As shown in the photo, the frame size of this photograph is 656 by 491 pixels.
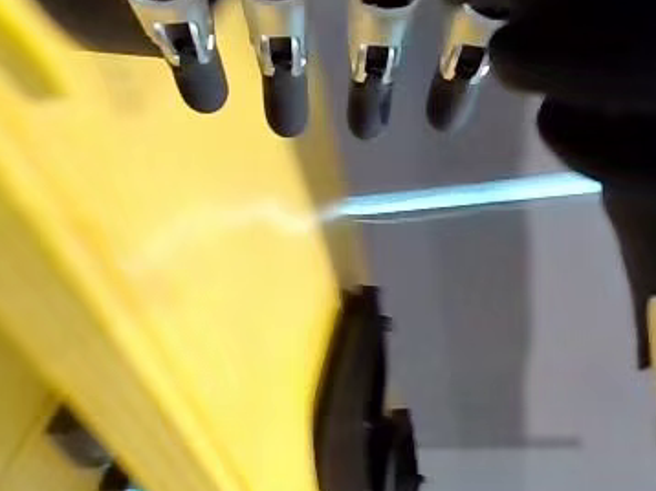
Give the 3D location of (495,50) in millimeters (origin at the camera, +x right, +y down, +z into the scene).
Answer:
(25, -29, 86)

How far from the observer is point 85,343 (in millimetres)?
194

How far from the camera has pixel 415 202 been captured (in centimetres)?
103.3

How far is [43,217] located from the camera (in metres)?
0.165

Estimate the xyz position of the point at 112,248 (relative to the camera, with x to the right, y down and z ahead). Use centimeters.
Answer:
(-7.1, 0.1, 19.3)

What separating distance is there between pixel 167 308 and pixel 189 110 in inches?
3.34

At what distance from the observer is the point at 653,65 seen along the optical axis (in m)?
0.067

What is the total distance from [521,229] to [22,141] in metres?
0.977

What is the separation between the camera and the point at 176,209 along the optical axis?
9.19 inches

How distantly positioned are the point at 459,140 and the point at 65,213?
0.850 metres

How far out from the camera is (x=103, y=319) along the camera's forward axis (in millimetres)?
188

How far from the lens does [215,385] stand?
257 millimetres

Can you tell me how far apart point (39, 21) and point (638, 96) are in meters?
0.154

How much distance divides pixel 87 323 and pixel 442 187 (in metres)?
0.882

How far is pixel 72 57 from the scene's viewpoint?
17.4 centimetres

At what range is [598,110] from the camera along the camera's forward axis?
0.270 ft

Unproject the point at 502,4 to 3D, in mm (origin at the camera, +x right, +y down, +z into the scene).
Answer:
(21, -29, 71)
